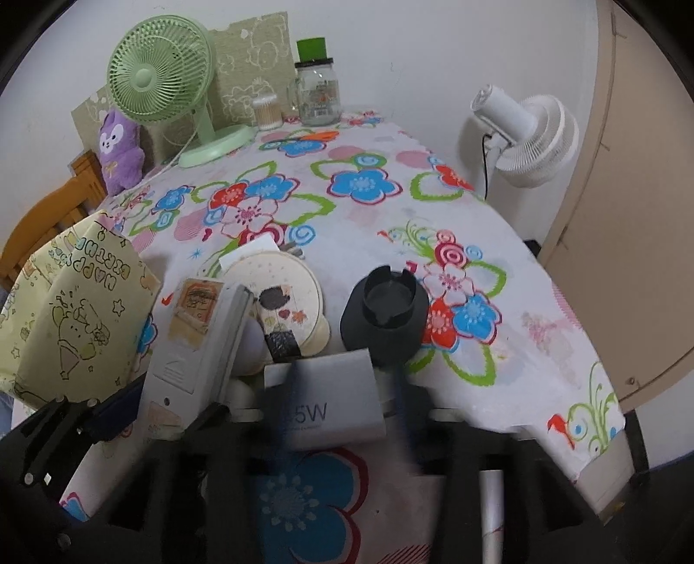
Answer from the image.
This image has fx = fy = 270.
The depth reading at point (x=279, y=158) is thirty-five centimetres.
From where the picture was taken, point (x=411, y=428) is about seven centimetres away.
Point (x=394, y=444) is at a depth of twelve centimetres.
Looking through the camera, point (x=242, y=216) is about twenty-six centimetres away.
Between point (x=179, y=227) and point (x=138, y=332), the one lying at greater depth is point (x=179, y=227).
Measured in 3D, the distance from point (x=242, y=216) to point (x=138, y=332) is sixteen centimetres.
